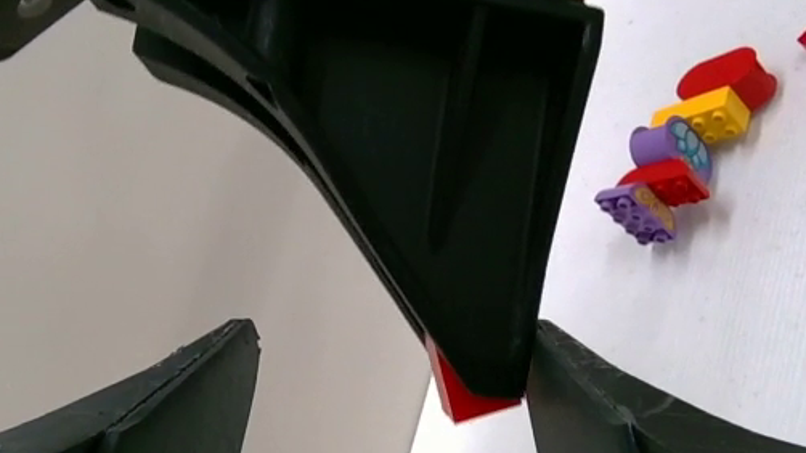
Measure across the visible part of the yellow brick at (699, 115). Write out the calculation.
Actual span ≈ 3.8 cm
Edge pixels: (693, 99), (710, 144)
Apparent span = √((710 − 693)² + (144 − 99)²) = 48 px
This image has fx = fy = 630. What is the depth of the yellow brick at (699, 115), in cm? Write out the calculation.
Distance from the camera = focal length × actual span ÷ apparent span = 630 × 3.8 ÷ 48 = 49.9 cm
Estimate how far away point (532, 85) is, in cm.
13.4
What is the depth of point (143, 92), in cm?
54.9
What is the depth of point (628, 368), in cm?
49.1
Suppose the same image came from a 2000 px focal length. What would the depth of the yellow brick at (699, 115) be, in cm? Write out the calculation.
Distance from the camera = focal length × actual span ÷ apparent span = 2000 × 3.8 ÷ 48 = 158.3 cm
